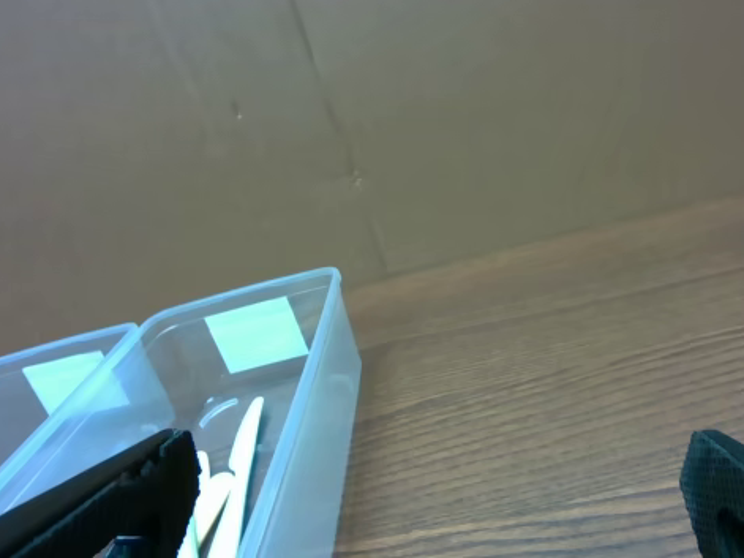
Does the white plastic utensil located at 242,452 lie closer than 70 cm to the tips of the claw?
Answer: yes
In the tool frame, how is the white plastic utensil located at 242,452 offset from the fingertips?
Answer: 15.3 cm to the left, 22.9 cm down and 23.7 cm forward
